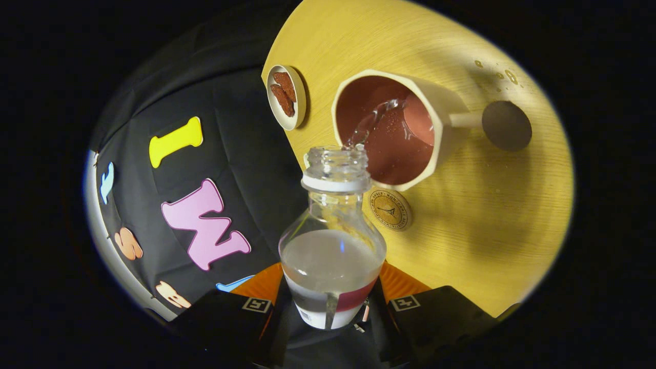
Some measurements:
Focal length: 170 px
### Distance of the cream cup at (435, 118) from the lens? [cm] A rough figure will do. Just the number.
6

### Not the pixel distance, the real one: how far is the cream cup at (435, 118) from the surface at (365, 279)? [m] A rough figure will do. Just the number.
0.10

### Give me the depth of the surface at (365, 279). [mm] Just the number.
81

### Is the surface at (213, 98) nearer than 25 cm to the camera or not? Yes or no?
no

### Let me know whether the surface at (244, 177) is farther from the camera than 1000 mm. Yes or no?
no

